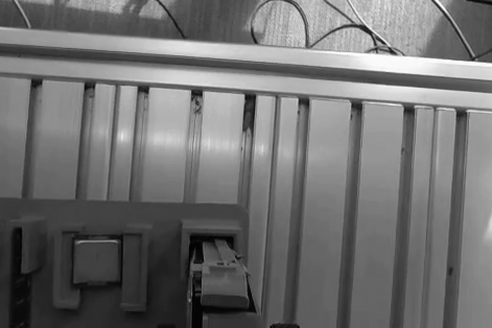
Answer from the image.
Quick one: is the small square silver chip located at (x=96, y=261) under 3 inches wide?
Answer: Yes
